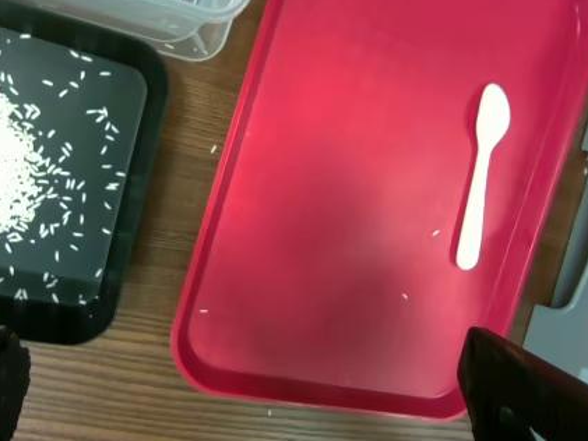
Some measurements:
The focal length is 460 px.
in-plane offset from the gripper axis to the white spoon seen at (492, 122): Right: 21 cm and down: 4 cm.
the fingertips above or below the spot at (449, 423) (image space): Above.
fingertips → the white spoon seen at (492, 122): 36 cm.
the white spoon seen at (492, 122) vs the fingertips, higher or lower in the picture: Higher.
